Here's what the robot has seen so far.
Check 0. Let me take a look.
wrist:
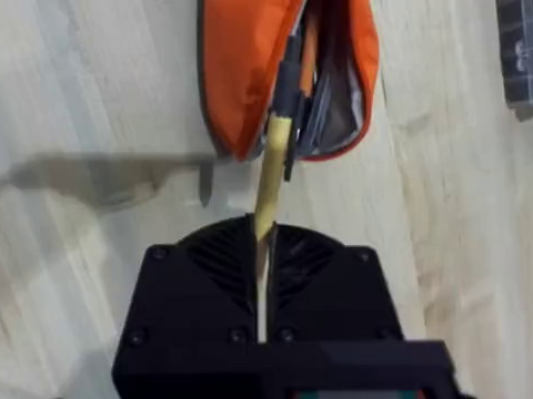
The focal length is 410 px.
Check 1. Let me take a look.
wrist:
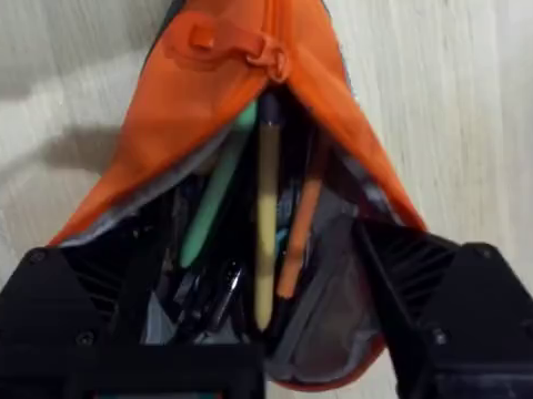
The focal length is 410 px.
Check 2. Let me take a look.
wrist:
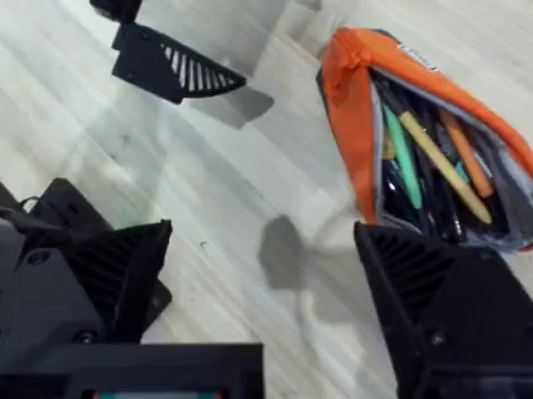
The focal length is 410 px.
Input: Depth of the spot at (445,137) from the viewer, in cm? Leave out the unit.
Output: 34.5
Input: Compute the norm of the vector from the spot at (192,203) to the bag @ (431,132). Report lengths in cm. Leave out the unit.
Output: 24.8
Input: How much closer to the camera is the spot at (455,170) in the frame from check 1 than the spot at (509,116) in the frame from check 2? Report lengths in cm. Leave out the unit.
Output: 7.4
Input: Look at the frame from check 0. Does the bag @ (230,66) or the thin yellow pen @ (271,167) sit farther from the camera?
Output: bag
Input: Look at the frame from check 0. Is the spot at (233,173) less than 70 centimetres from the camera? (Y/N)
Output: Y
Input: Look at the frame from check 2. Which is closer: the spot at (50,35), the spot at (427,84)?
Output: spot at (427,84)
